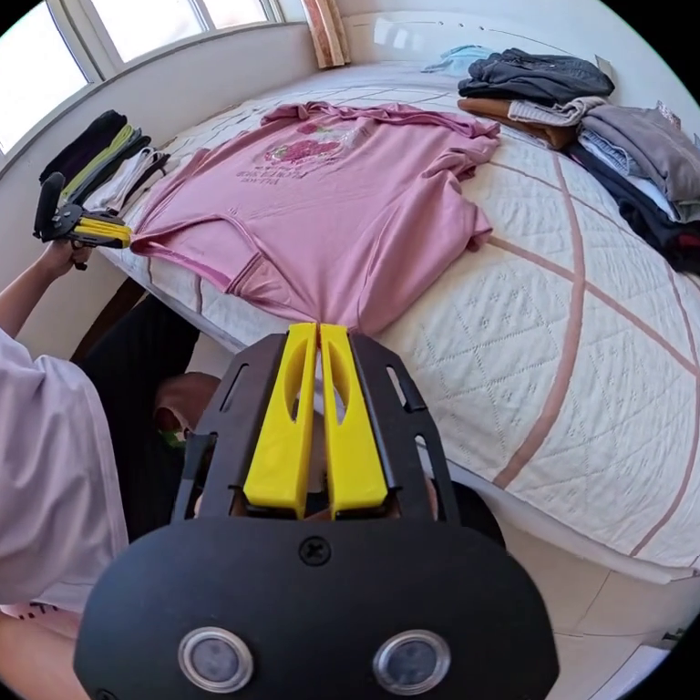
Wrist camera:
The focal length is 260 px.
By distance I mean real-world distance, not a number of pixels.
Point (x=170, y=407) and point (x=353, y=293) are 17.7 inches apart.
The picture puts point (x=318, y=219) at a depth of 9.9 inches.
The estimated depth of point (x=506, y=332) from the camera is 6.8 inches.
